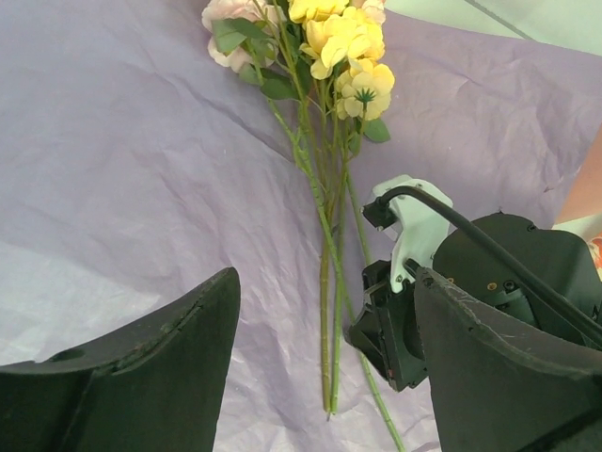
Determine the axial distance between the fingertips and the bouquet. Use a full sentence.
Answer:
The bouquet lies ahead of the gripper tips, along the gripper axis, by 28.9 centimetres.
Relative to the gripper, how far over to the left or right is the bouquet? Use a full sentence.
Answer:
I need to move sideways to line up with the bouquet, and the move is 2.6 centimetres left.
